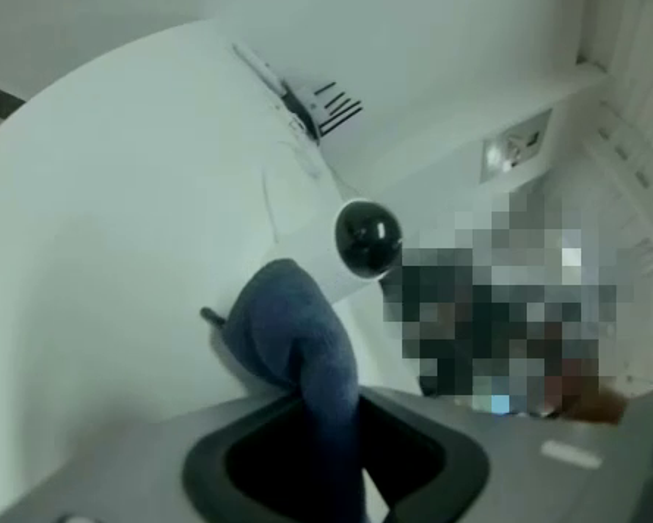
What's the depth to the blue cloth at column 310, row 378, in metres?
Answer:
0.079 meters.
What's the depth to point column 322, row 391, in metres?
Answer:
0.076 meters.
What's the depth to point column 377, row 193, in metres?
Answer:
1.213 meters.
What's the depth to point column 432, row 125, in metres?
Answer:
1.110 meters.
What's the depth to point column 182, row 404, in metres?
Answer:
0.075 meters.
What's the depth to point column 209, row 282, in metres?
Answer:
0.124 meters.
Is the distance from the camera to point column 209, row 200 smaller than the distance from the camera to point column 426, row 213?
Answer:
Yes.
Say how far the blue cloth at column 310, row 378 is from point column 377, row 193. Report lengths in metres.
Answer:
1.249 meters.
